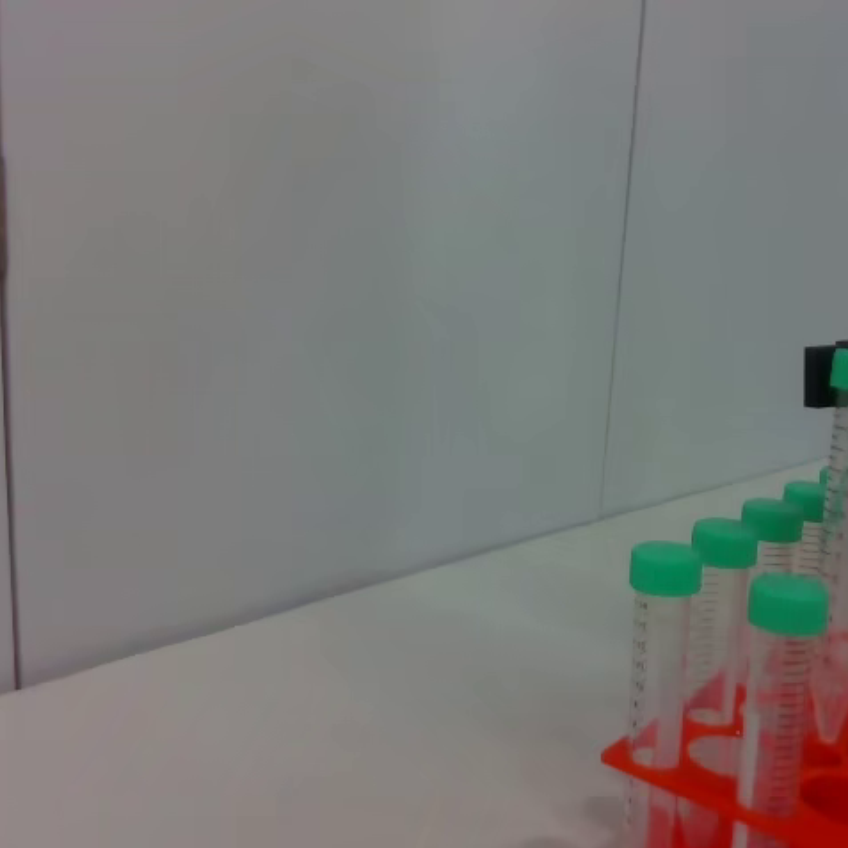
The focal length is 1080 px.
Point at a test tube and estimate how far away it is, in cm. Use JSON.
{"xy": [786, 603], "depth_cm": 28.8}
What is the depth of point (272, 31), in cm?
49.9
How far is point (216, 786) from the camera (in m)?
0.402
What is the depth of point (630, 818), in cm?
33.9
